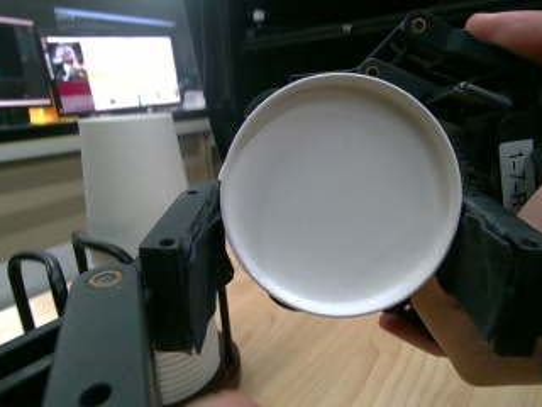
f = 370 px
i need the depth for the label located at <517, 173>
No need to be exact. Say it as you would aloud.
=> one hundred twenty-three millimetres
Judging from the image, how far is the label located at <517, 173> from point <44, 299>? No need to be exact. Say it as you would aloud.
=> four hundred sixty-four millimetres
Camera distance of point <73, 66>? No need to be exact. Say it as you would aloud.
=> one thousand seven hundred forty-five millimetres
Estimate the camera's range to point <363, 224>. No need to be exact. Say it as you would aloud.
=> eighty-eight millimetres
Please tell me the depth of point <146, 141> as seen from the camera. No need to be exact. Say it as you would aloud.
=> two hundred fourteen millimetres
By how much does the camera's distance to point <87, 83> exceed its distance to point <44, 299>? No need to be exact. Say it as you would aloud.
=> one thousand three hundred seventy-seven millimetres
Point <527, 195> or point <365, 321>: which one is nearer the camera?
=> point <527, 195>
